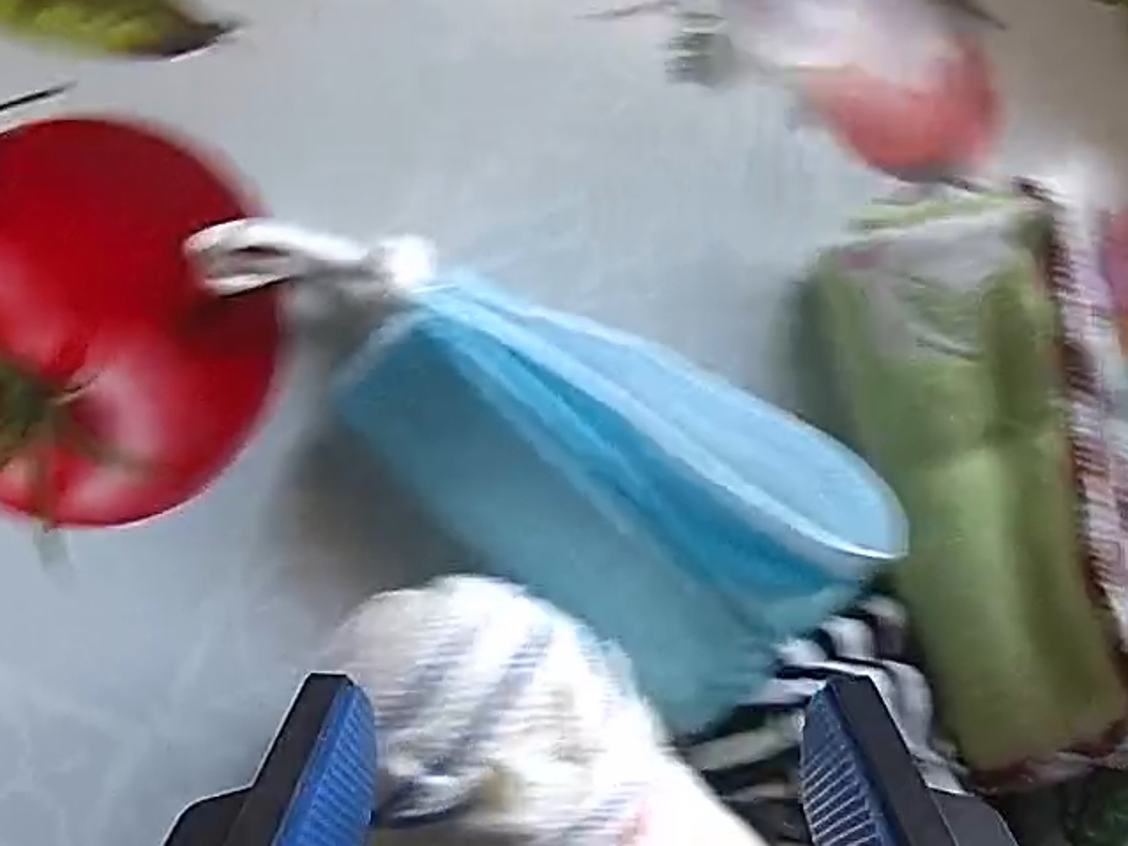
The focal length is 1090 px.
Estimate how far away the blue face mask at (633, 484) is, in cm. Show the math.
Real size ≈ 9.7 cm
Endpoints: (348, 248), (806, 628)
Size in pixels = sqrt((806 - 348)^2 + (628 - 248)^2) = 595 px
Depth = focal length * real size / size in pixels = 1090 * 9.7 / 595 = 17.8 cm
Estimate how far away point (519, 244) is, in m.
0.194
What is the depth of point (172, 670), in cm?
15.8
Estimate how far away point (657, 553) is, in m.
0.167
